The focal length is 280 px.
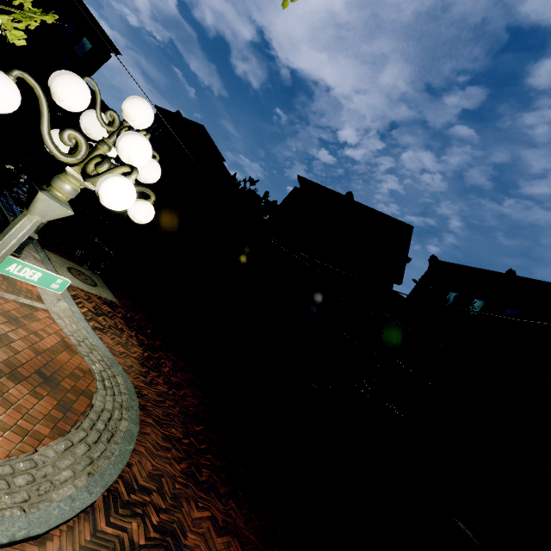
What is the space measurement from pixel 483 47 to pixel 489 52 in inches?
90.8

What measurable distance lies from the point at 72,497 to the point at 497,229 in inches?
3841

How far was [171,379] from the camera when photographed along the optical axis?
777 centimetres

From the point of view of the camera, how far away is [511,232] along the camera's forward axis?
73500 millimetres

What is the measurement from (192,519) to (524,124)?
10572cm

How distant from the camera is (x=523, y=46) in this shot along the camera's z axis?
7188 centimetres

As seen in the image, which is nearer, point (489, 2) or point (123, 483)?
point (123, 483)

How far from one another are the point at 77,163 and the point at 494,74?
111286mm

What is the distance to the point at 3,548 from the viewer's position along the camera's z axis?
98.2 inches

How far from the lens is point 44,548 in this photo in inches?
106

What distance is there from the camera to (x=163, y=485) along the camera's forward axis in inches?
174

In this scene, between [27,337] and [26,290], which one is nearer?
[27,337]

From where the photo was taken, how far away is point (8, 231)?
212 cm

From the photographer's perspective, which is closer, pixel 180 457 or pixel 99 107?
pixel 99 107

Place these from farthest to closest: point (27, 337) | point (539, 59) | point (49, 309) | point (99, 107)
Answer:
point (539, 59) → point (49, 309) → point (27, 337) → point (99, 107)

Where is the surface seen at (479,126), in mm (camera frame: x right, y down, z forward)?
(58663, -43036, 79375)

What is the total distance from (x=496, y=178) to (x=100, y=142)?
100998 mm

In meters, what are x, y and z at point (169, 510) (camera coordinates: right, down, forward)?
(-1.58, 3.49, 4.10)

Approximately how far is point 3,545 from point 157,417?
11.1 ft

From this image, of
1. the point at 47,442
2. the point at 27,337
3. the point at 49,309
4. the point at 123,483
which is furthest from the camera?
the point at 49,309

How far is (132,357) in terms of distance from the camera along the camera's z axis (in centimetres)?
719

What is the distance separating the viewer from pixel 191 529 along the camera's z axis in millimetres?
4098

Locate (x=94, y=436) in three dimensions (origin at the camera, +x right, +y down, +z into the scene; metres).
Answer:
(-2.75, 2.44, 4.18)
